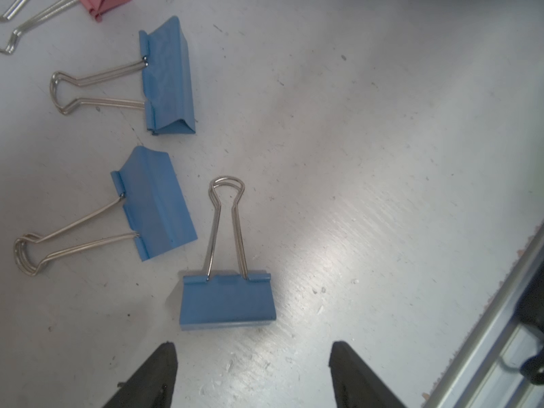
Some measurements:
> What is the projected distance from the fingertips to the blue metal binder clip located at (156, 210) along the approach direction? Report lengths in centimetres.
4.4 cm
> Relative to the hand, does the blue metal binder clip located at (156, 210) fall on the left or right?
left
> On the wrist camera, does the arm need to shift up or down to be pointed dead at the blue metal binder clip located at (156, 210)?
up
